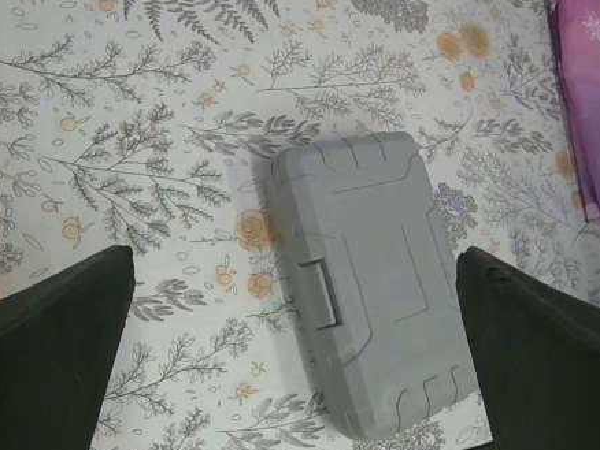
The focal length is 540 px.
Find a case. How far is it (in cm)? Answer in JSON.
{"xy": [367, 257], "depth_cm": 35.5}
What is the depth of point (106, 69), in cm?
35.6
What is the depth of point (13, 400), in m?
0.09
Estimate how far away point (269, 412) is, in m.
0.35
